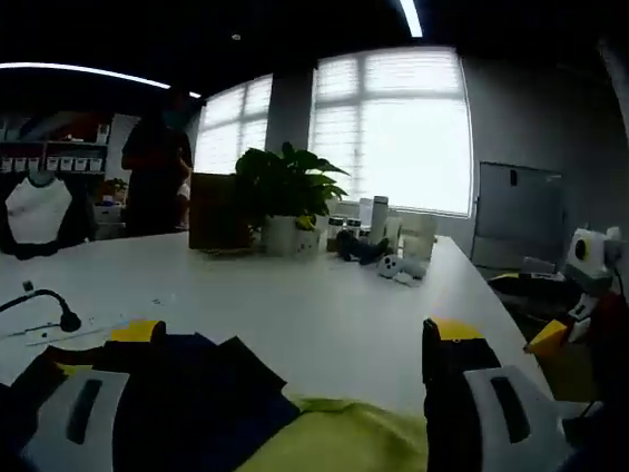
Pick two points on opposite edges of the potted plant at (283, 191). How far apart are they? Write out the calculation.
Physical size: about 32.3 cm
Endpoints: (244, 155), (315, 220)
Size in the image = sqrt((315 - 244)^2 + (220 - 155)^2) = 96 px
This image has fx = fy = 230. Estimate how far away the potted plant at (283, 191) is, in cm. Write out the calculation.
Distance = focal length * physical size / size in the image = 230 * 32.3 / 96 = 77.4 cm
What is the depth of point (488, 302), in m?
0.375
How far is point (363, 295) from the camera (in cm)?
45.9
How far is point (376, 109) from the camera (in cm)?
212.5
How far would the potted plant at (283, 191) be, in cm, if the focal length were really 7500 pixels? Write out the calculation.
Distance = focal length * physical size / size in the image = 7500 * 32.3 / 96 = 2523.4 cm
